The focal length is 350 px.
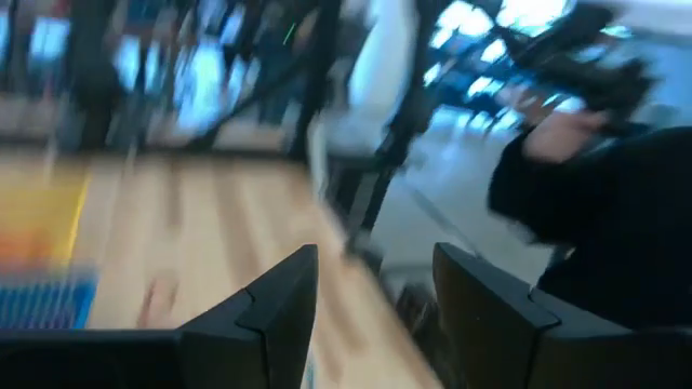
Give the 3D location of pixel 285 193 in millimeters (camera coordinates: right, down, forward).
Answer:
(-111, -7, 626)

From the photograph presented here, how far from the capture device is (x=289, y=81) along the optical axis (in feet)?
2.145

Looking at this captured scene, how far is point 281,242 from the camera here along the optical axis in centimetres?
50.2

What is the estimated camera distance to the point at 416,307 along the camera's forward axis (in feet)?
1.308

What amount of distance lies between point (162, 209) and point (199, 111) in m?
0.229

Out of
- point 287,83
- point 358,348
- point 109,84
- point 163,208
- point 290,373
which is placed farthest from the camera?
point 287,83

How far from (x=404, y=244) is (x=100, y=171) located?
5.819 ft

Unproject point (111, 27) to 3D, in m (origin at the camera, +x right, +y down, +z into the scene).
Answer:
(-0.364, -0.262, 0.533)

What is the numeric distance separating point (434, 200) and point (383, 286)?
7.814 feet

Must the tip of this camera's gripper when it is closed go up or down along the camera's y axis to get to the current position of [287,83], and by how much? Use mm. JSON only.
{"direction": "up", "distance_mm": 233}

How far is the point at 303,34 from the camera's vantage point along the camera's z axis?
2.033 feet

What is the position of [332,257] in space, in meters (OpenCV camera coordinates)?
(-0.023, 0.086, 0.502)

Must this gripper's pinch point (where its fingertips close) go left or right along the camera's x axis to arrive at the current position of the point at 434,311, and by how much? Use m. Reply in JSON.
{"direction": "right", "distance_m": 0.086}

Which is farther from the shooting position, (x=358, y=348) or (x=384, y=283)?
(x=384, y=283)

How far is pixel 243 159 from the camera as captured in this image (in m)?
0.692

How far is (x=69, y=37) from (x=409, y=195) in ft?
7.964

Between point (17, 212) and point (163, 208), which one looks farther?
point (163, 208)

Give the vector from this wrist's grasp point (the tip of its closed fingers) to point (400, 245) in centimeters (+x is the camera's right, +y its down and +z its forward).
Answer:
(30.3, 26.8, 198.8)

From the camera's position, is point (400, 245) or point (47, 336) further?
point (400, 245)

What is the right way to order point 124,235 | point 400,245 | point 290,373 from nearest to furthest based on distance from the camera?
1. point 290,373
2. point 124,235
3. point 400,245

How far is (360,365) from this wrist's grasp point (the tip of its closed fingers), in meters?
0.293

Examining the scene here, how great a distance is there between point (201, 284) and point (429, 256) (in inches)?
71.71

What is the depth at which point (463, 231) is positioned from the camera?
2453 millimetres

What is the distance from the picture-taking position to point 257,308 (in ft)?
0.212

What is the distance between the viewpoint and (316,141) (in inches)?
27.12

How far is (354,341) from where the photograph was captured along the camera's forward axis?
1.261 feet

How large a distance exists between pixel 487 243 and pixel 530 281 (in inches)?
14.45
